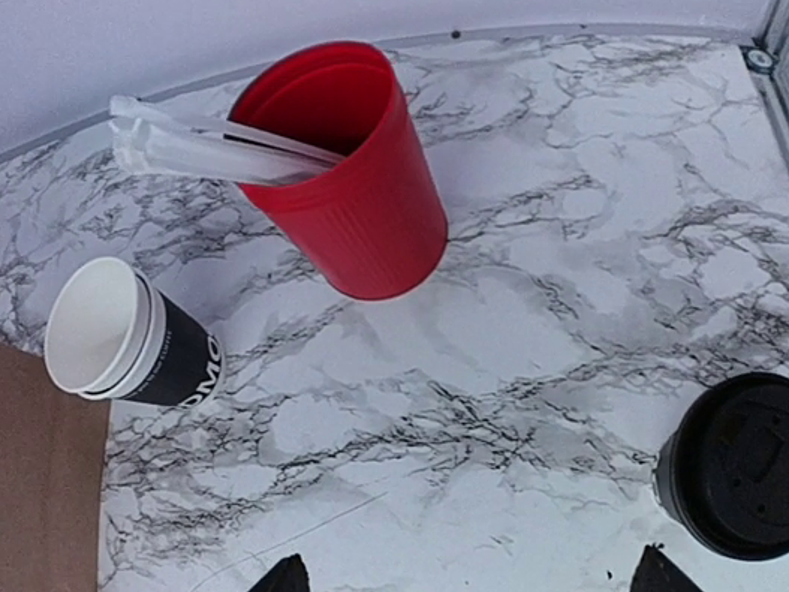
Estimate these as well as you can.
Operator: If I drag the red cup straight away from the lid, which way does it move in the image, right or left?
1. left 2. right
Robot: 1
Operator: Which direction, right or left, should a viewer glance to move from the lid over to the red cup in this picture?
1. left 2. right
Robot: 1
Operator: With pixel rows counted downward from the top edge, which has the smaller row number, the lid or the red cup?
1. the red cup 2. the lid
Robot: 1
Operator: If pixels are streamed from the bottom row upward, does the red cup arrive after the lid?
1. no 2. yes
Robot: 2
